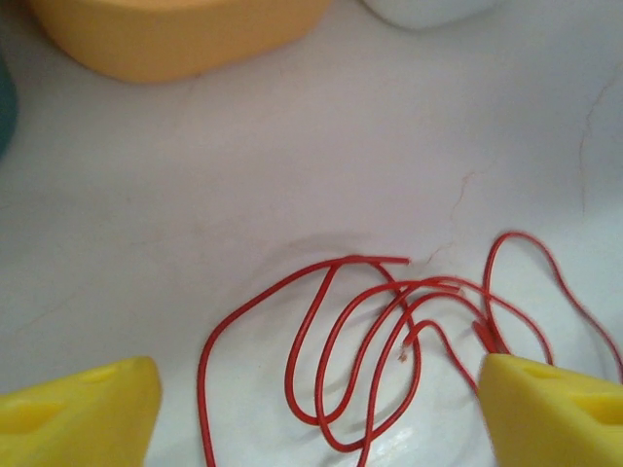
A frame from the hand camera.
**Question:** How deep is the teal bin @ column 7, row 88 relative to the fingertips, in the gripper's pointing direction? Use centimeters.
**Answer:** 7.1cm

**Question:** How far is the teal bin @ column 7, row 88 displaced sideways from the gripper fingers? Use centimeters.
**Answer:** 10.9cm to the left

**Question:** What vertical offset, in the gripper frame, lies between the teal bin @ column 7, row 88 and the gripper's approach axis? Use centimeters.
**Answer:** 6.0cm up

